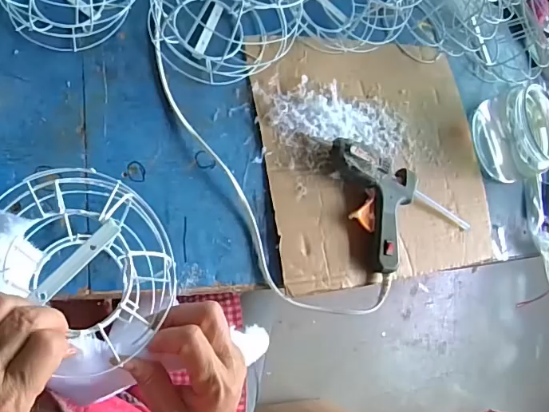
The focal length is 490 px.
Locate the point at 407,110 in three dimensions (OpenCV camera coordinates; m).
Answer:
(0.168, -0.110, 0.576)

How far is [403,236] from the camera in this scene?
54.5 cm

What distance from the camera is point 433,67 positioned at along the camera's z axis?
0.610m

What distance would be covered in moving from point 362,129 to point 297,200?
4.62 inches

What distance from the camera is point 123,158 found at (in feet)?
1.413

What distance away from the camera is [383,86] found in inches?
22.38

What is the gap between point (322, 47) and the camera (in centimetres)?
53.9

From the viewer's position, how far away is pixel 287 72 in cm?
51.4

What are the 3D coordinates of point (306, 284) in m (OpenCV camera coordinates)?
(0.034, 0.074, 0.473)

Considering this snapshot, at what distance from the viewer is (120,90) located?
1.448 ft

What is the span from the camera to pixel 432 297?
4.565 feet

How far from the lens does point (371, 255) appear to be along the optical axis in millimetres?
507

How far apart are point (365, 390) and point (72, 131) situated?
3.635ft

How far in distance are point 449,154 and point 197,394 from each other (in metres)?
0.450

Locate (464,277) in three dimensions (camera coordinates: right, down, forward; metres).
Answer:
(0.612, 0.210, 1.450)
